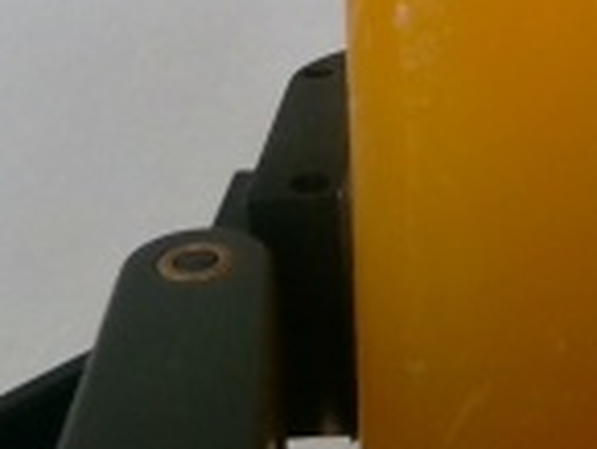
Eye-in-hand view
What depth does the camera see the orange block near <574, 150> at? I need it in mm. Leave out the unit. 68
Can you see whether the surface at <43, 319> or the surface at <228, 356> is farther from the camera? surface at <43, 319>
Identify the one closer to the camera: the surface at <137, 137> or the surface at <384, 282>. surface at <384, 282>
